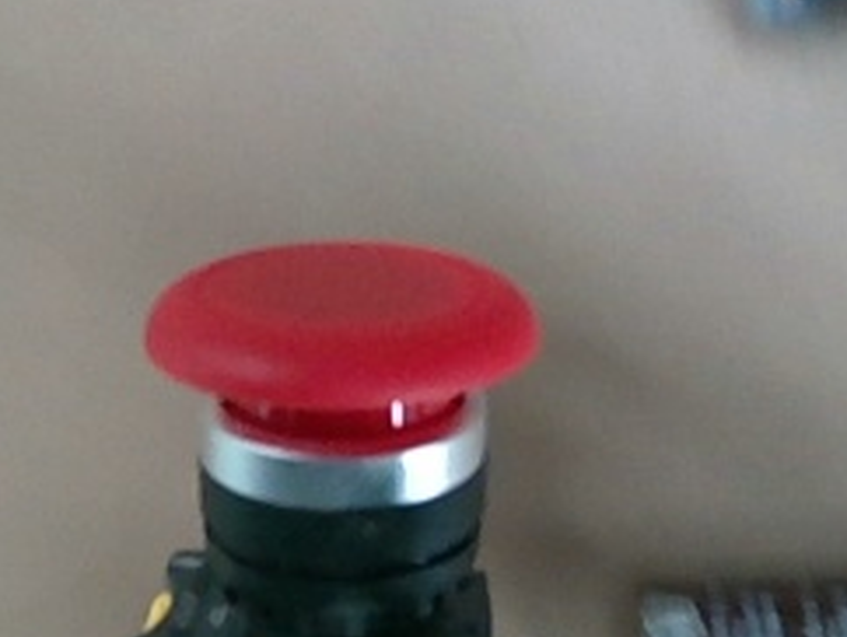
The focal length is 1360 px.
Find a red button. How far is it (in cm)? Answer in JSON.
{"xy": [330, 344], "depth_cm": 12.9}
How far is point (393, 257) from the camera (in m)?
0.154
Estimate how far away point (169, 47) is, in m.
0.258
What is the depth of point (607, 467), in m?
0.263
